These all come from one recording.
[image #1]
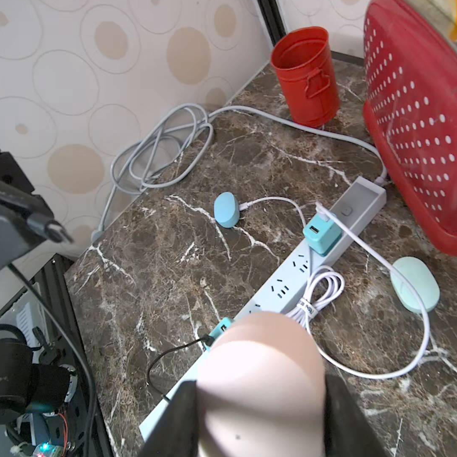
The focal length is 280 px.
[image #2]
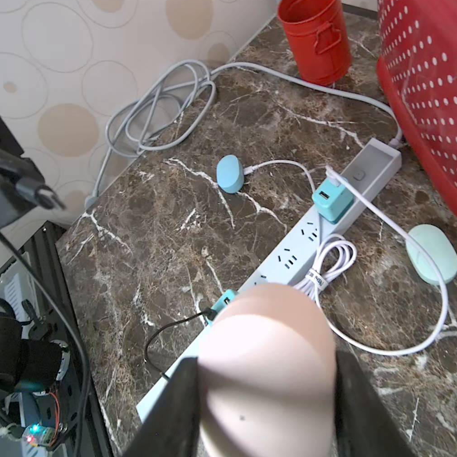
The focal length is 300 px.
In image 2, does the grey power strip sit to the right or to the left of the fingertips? right
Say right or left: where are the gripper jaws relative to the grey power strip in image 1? left
